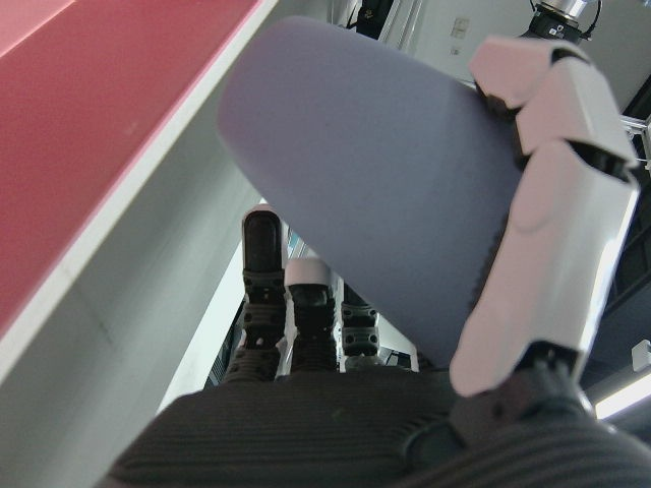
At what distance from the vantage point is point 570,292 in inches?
3.01

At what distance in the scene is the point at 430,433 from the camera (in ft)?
0.267

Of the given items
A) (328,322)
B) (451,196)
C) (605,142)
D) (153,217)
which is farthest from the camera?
(153,217)

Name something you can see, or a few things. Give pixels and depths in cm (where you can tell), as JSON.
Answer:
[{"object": "pink box", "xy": [92, 133]}, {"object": "blue-grey cup", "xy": [376, 193], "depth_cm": 11.3}]

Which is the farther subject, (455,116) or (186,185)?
(186,185)

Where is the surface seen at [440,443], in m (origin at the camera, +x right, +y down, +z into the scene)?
(0.019, 0.033, 0.080)

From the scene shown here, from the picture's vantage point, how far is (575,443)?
6.6 cm

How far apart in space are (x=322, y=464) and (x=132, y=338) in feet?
1.621

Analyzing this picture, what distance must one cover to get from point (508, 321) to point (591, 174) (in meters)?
0.028

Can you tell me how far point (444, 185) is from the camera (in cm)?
11.0

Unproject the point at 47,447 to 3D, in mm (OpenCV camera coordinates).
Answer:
(-248, 178, 416)

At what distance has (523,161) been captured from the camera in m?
0.091

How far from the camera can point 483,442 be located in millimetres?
71

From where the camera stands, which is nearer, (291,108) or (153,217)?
(291,108)

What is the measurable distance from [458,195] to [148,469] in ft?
0.278

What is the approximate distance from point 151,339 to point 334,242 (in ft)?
1.661

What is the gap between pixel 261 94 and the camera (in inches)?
4.96

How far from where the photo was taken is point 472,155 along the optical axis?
111 millimetres
